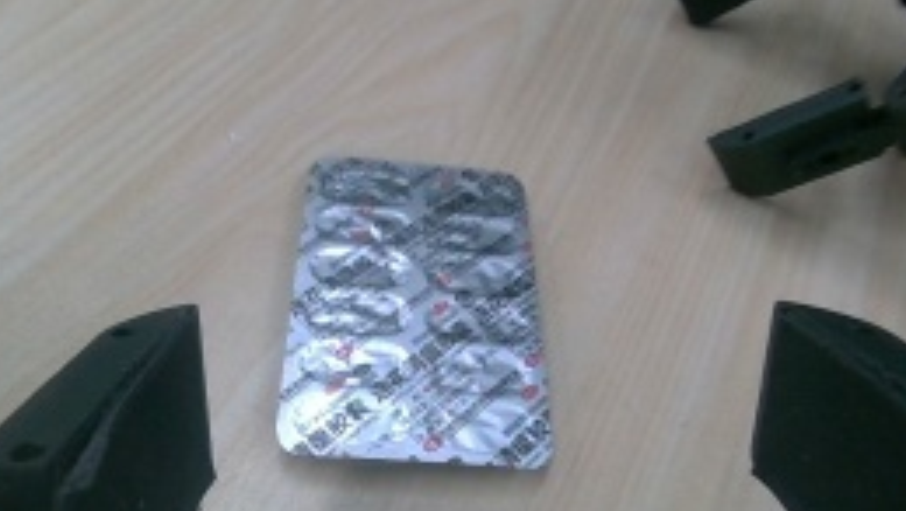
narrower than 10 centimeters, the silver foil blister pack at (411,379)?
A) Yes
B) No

A

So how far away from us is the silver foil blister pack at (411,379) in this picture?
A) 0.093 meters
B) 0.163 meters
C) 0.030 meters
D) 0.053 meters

B

